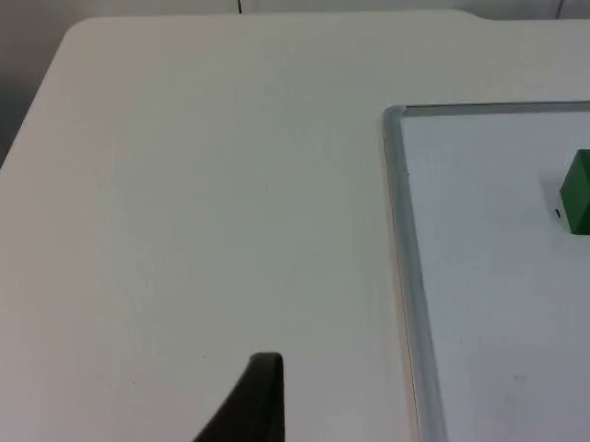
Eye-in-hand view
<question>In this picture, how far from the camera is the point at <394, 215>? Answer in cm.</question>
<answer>50.3 centimeters</answer>
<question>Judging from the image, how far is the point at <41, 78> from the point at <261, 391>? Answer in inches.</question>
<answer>32.6 inches</answer>
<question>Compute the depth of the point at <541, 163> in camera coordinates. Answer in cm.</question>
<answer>53.7 centimeters</answer>
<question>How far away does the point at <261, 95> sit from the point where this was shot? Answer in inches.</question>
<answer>24.6 inches</answer>
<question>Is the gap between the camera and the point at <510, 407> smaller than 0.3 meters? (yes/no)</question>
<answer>no</answer>
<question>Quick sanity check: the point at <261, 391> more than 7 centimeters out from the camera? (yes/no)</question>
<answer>yes</answer>
